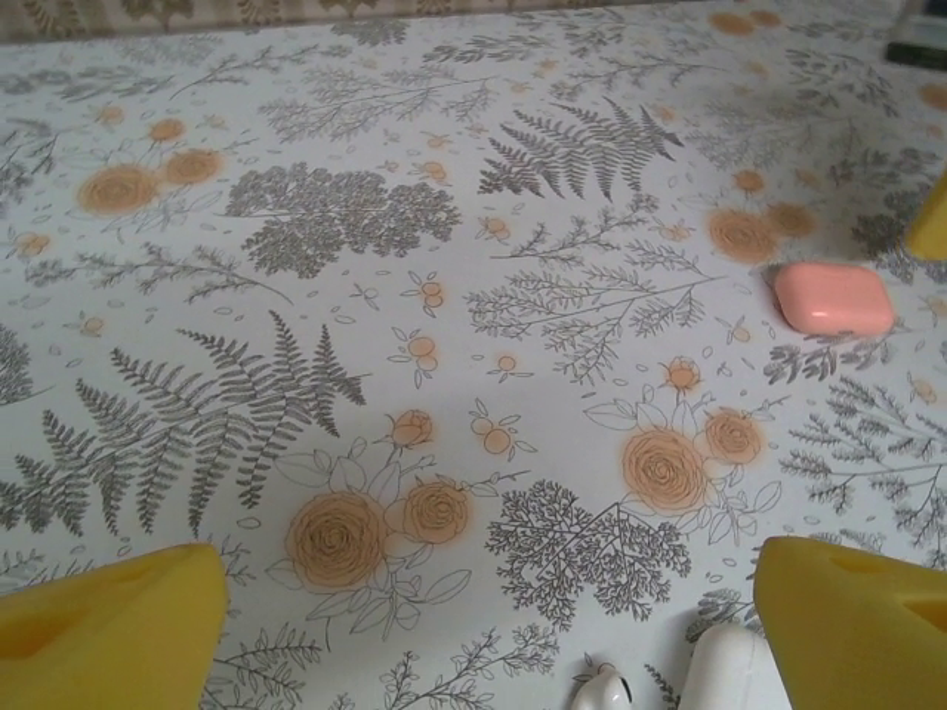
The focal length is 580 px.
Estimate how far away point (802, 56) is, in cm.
48.5
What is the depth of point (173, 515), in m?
0.231
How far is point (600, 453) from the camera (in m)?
0.266
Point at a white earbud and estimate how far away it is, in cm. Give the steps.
Position in the image: (613, 687)
Opposite edges: (579, 689), (629, 689)
Size in pixels = 629 - 579 = 50 px
True size ≈ 1.8 cm
Distance from the camera = focal length * true size / size in pixels = 580 * 1.8 / 50 = 20.9 cm
